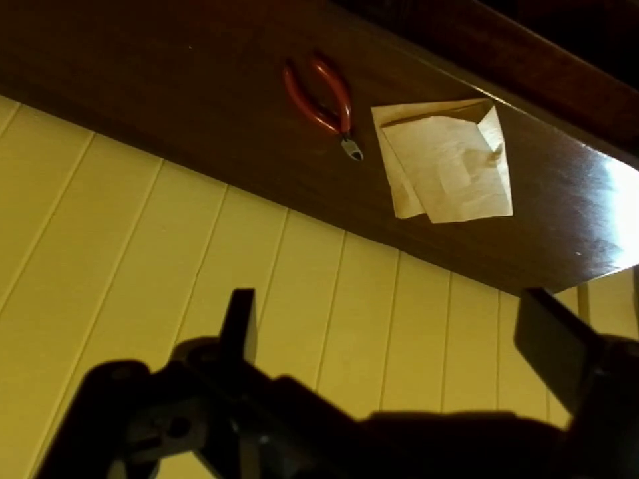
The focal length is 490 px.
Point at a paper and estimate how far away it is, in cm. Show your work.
Pixel: (442, 145)
Edges: (385, 168), (505, 153)
Apparent span = sqrt((505 - 385)^2 + (168 - 153)^2) = 121 px
True span: about 11.1 cm
Depth = focal length * true span / apparent span = 490 * 11.1 / 121 = 45.0 cm
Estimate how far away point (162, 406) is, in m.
0.109
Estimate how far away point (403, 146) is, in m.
0.460
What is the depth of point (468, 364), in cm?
63.9
